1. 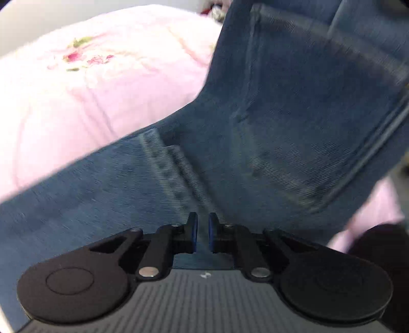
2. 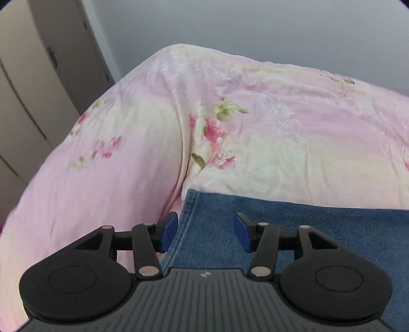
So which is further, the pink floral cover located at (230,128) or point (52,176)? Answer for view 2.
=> The pink floral cover located at (230,128) is further.
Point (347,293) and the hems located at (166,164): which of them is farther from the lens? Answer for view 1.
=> The hems located at (166,164), it's more distant.
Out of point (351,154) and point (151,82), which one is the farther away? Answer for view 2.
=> That would be point (151,82).
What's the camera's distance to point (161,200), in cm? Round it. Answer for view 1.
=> It's about 18 cm away.
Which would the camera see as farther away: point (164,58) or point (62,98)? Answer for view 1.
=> The farther one is point (164,58).
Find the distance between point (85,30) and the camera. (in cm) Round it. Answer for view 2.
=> Roughly 155 cm.
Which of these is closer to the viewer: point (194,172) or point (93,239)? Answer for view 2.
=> The closer one is point (93,239).
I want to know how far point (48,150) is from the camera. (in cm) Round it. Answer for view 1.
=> Maybe 20 cm.
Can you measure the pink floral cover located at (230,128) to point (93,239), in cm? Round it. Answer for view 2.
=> About 39 cm, straight-line.
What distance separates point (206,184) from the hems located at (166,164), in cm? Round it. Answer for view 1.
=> Straight line: 5 cm.
